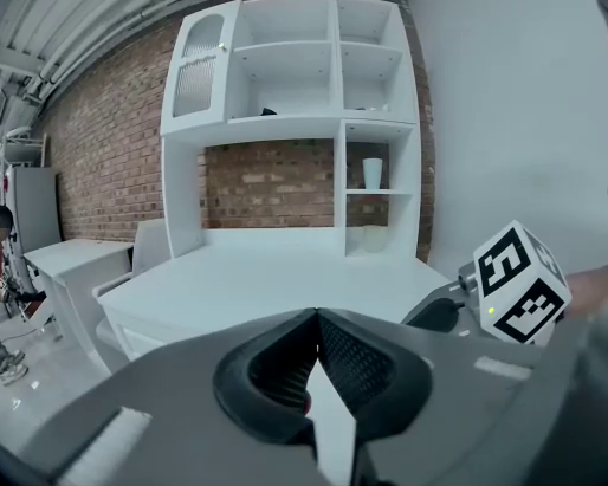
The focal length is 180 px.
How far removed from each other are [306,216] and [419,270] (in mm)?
587

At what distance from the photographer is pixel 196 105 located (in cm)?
50.6

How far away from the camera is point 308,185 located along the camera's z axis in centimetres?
86.8

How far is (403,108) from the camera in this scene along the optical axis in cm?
51.3

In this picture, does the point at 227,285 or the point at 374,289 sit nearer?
the point at 374,289

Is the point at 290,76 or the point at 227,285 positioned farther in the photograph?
the point at 290,76

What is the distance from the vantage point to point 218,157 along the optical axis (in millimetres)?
848

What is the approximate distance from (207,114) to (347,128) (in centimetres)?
50.8

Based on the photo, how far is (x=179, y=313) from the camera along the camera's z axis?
1.170ft

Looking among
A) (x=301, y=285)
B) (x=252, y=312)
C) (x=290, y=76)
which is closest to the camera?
(x=252, y=312)

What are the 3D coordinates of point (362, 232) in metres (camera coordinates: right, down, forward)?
(0.280, -0.049, 0.825)

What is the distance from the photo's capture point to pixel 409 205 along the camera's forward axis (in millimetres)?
594

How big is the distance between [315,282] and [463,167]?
85.6 cm

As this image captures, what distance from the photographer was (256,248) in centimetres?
79.3

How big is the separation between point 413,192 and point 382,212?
1.077 ft

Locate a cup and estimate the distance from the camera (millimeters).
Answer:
(372, 173), 628 millimeters

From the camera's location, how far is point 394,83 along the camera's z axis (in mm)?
528

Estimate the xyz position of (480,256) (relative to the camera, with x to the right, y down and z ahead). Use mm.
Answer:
(176, 18, 131)
